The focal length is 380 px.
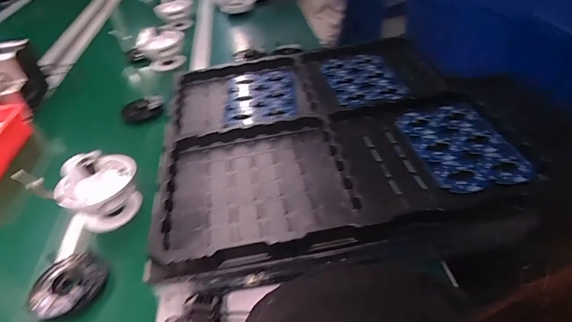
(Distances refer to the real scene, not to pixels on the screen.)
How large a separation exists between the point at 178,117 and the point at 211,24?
0.90 meters

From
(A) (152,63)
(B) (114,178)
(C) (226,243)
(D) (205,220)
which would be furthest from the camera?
(A) (152,63)

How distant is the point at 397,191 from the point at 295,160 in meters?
0.17

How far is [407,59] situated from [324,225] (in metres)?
0.59

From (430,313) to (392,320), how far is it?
45mm

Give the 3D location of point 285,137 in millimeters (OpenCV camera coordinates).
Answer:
(0, -41, 668)

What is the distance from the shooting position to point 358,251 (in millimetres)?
483

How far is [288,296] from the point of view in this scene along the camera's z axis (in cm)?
42.9

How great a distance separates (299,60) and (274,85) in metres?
0.11

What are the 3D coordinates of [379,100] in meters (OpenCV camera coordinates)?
(0.176, -0.114, 0.715)

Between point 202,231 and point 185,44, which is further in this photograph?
point 185,44

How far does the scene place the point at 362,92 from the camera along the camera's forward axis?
750mm

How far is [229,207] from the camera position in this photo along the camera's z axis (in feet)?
1.78

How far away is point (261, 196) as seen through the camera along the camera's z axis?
0.56 m

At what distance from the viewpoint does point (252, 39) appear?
1519 mm

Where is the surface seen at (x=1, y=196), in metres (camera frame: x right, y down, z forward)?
(-0.588, 0.073, 0.783)

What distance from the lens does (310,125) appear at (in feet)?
2.21

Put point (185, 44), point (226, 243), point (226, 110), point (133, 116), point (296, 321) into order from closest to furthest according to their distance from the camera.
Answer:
1. point (296, 321)
2. point (226, 243)
3. point (226, 110)
4. point (133, 116)
5. point (185, 44)

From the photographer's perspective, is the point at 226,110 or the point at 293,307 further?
the point at 226,110

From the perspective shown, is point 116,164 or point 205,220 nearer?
point 205,220

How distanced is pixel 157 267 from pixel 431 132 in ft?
1.54

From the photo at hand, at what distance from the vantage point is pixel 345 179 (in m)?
0.54

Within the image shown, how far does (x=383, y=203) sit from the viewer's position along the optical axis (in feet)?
1.67
